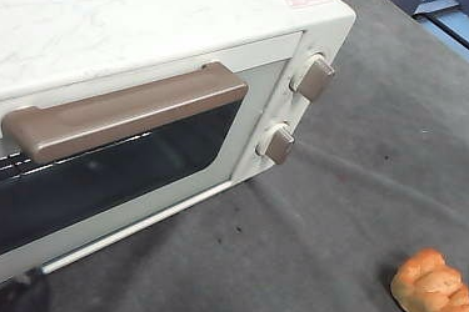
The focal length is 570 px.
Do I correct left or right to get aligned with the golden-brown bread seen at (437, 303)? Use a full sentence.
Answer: With the gripper as reference, the golden-brown bread seen at (437, 303) sits to the right.
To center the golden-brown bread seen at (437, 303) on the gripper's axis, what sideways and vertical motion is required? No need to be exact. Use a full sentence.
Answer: The sideways and vertical offset from the gripper's axis to the golden-brown bread seen at (437, 303) is 15 cm to the right and 23 cm down.
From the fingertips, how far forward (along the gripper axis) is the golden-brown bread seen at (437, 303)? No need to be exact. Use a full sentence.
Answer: To be level with the golden-brown bread seen at (437, 303), the gripper must still advance 31 cm.
